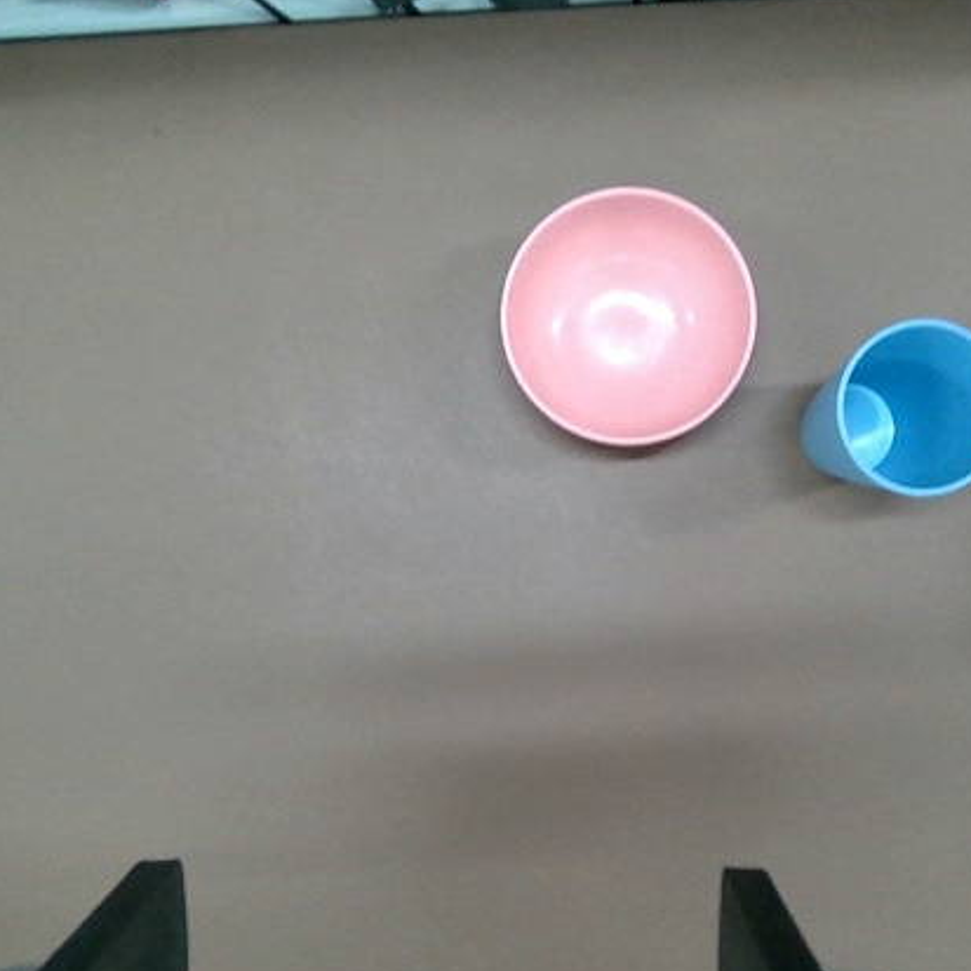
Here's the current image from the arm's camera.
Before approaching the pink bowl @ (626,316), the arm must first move 75 millimeters right and 155 millimeters up.
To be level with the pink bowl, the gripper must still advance 377 millimeters.
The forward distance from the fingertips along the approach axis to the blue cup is 362 millimeters.
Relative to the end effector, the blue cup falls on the right.
